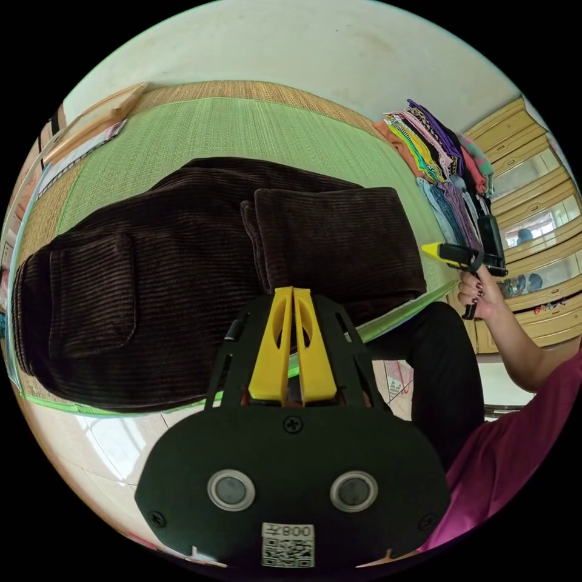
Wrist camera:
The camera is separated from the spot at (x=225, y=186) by 259 mm.
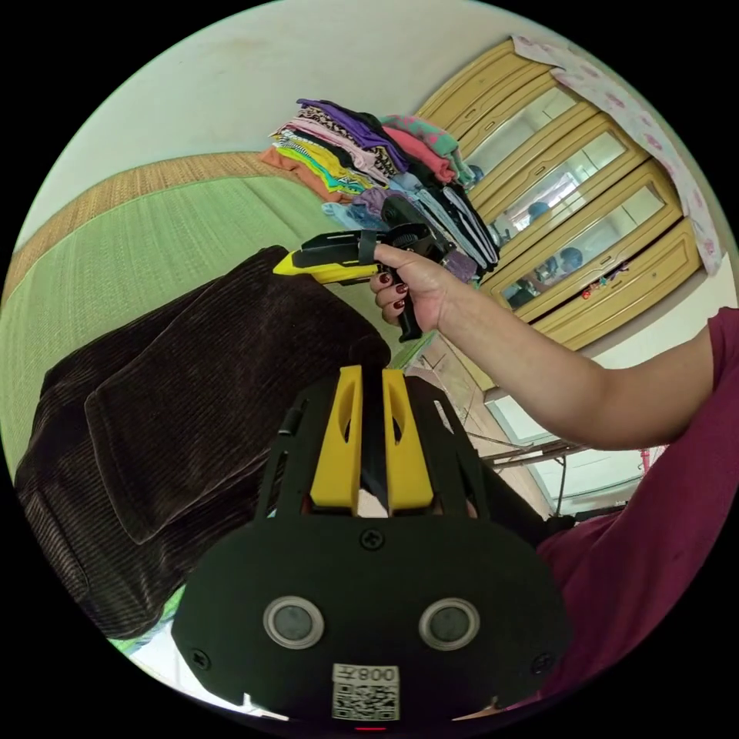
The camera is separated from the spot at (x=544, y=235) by 1117 mm.
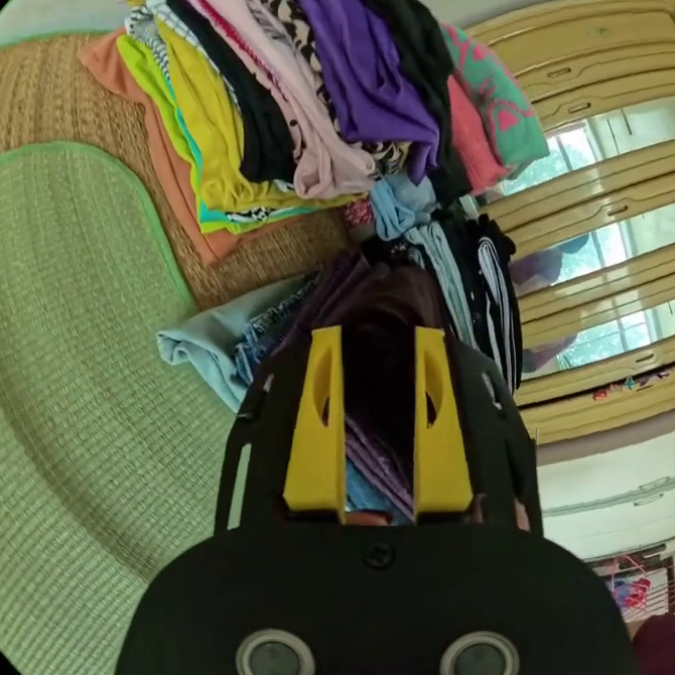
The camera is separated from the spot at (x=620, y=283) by 931 mm.
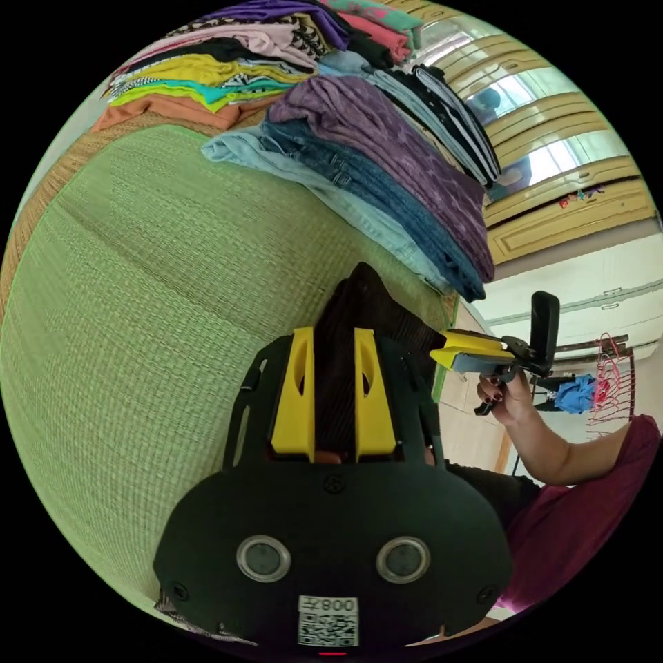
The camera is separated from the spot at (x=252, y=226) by 246 mm.
